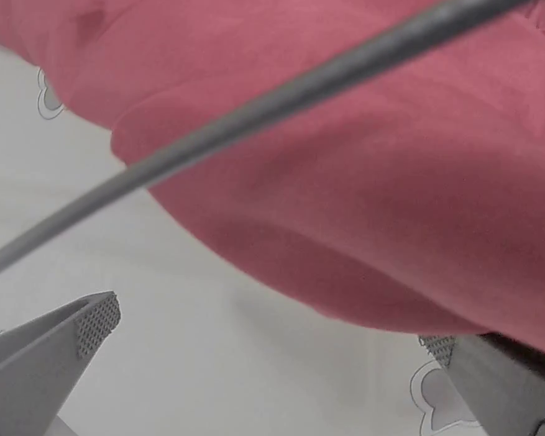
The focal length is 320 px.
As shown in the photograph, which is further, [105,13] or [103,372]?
[103,372]

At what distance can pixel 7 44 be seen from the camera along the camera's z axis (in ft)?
0.51

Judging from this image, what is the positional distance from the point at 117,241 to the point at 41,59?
120 mm

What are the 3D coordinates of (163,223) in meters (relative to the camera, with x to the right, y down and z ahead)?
(-0.053, 0.004, 0.154)

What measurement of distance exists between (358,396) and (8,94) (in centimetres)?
26.6

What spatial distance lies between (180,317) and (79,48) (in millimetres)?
151

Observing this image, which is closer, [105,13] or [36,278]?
[105,13]

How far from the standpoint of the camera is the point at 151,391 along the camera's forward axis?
16.1 centimetres

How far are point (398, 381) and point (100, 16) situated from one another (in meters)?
0.24

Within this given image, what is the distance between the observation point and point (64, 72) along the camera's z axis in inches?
5.77

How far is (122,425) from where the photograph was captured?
16.5 cm

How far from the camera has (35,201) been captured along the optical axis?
160 millimetres

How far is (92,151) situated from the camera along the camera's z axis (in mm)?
155

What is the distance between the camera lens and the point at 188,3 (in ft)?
0.43

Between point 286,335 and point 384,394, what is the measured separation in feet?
0.19

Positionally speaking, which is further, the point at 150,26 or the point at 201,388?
the point at 201,388

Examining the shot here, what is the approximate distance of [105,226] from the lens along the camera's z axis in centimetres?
15.6

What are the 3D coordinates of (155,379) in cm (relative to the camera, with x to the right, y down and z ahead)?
(-5.9, 8.6, 16.0)

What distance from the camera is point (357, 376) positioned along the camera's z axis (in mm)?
150

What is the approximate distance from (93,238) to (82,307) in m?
0.08

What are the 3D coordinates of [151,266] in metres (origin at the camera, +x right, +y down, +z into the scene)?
(-0.059, 0.025, 0.156)
